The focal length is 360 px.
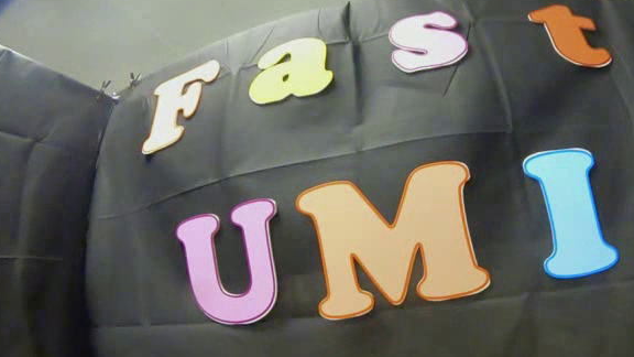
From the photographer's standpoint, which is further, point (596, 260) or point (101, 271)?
point (101, 271)

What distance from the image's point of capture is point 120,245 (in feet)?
3.026

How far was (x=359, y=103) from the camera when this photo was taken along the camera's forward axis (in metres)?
0.845

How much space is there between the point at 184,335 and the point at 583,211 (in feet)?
3.095

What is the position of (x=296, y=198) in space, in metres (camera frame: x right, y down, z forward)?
(-0.043, 0.048, 0.792)

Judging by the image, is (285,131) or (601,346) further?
(285,131)

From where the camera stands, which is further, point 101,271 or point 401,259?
point 101,271

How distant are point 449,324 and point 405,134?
454mm

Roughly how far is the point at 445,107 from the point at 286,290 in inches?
22.08

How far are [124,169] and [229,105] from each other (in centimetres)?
39.2

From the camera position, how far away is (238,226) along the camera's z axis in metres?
0.812

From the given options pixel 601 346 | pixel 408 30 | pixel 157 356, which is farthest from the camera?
pixel 408 30

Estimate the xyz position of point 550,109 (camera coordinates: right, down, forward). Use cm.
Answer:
(49.3, -22.0, 69.6)

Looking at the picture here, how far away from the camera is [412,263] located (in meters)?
0.659

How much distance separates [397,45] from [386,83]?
0.472 feet

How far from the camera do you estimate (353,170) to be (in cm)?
77.1

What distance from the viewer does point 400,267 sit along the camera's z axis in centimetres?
66.2

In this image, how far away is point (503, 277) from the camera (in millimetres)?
598

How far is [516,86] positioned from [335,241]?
0.571 m

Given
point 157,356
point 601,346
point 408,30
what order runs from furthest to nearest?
point 408,30, point 157,356, point 601,346

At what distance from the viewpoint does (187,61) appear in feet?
3.768

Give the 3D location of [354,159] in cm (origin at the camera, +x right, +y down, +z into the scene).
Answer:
(7.9, -4.8, 78.1)

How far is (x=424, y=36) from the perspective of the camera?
872 mm
